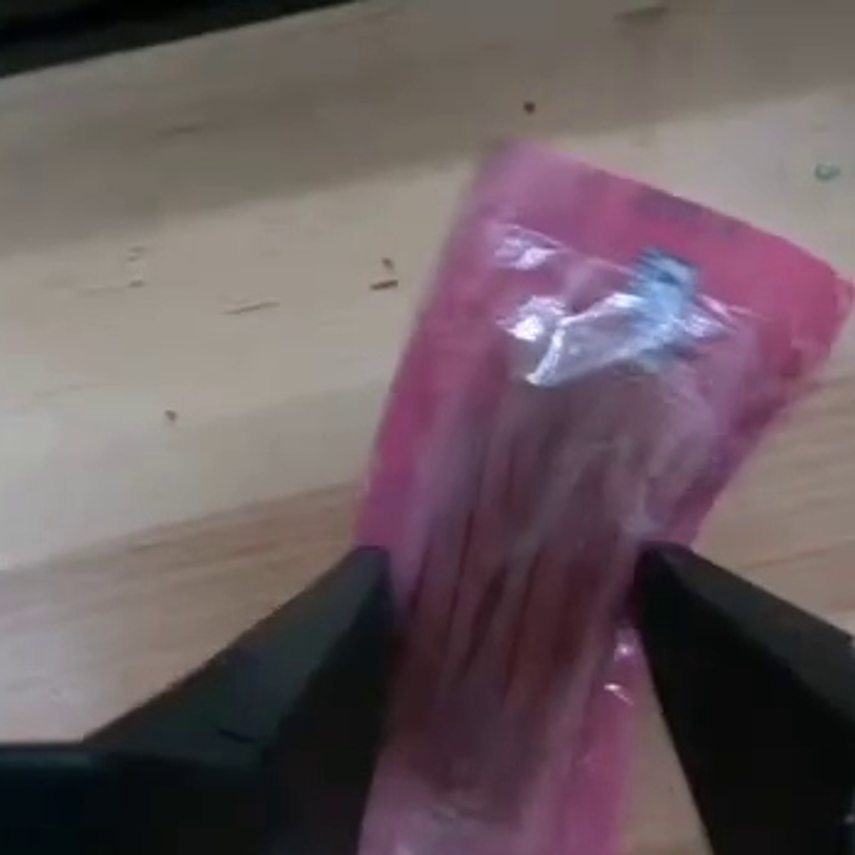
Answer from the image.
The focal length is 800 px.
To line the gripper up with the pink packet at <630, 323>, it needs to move 1 cm to the right.
